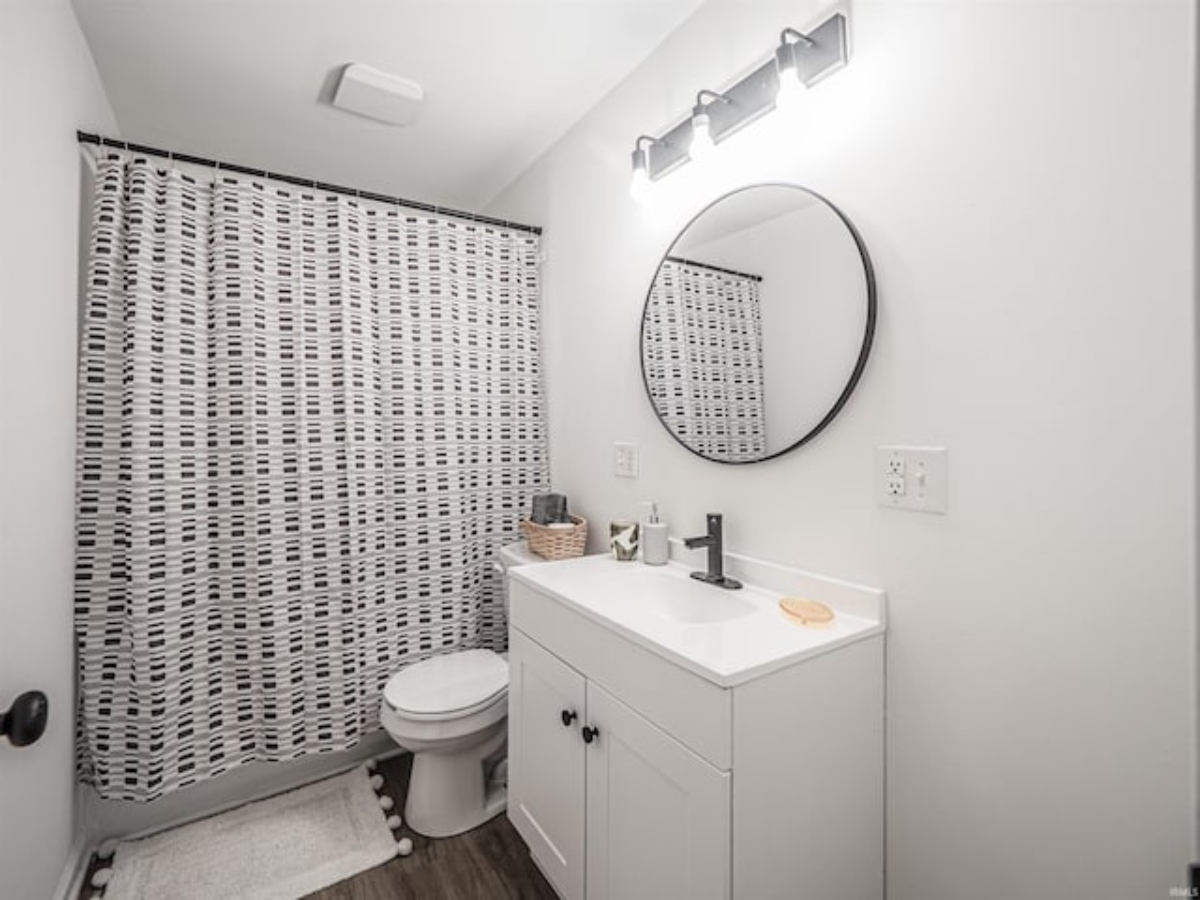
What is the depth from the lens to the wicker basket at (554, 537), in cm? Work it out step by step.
Opposite edges: (524, 537), (587, 537)
Real span across the line of sight ≈ 22.6 cm
Span in the image = 587 - 524 = 63 px
Focal length ≈ 550 px
Distance from the camera = focal length · real span / span in the image = 550 · 22.6 / 63 = 197.3 cm
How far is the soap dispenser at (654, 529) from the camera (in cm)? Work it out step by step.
Opposite edges: (652, 500), (655, 565)
Real span across the line of sight ≈ 19.5 cm
Span in the image = √((655 - 652)² + (565 - 500)²) = 65 px
Distance from the camera = focal length · real span / span in the image = 550 · 19.5 / 65 = 165.0 cm
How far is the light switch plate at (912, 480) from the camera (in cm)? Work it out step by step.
Opposite edges: (878, 480), (947, 480)
Real span across the line of sight ≈ 13.9 cm
Span in the image = 947 - 878 = 69 px
Distance from the camera = focal length · real span / span in the image = 550 · 13.9 / 69 = 110.8 cm
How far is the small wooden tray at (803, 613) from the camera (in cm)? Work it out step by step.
Opposite edges: (779, 606), (834, 617)
Real span across the line of sight ≈ 11.9 cm
Span in the image = √((834 - 779)² + (617 - 606)²) = 56 px
Distance from the camera = focal length · real span / span in the image = 550 · 11.9 / 56 = 116.9 cm
